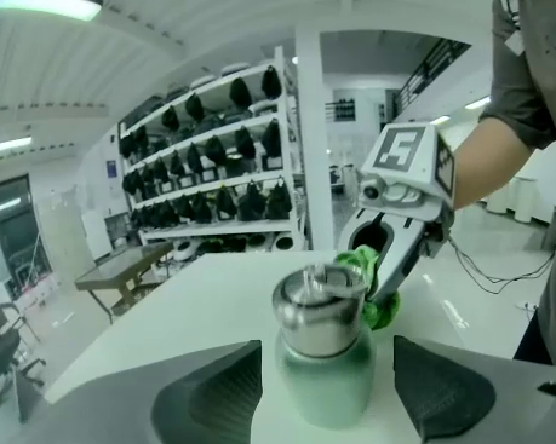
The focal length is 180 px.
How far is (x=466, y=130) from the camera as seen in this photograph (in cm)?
276.5

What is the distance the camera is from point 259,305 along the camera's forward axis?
0.29 meters

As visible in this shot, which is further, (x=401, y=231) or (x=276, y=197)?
(x=276, y=197)

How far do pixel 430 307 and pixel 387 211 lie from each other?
0.18 m

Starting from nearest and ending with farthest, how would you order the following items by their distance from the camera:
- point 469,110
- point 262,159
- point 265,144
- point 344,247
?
point 344,247, point 265,144, point 262,159, point 469,110

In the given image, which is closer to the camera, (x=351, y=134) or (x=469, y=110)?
(x=469, y=110)

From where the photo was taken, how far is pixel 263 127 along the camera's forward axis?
1.44 m

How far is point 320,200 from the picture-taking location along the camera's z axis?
6.121ft

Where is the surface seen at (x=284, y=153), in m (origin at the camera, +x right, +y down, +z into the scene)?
(0.033, -0.518, 1.369)

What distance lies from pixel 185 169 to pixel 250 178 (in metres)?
0.74

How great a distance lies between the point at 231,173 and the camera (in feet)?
5.53

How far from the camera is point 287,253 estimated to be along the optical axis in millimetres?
486

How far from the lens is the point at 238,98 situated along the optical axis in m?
1.33

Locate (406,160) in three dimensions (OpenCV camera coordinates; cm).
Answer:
(11.4, -6.2, 14.0)

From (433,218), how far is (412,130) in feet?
0.30

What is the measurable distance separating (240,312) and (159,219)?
80.19 inches

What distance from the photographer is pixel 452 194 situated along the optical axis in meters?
0.14
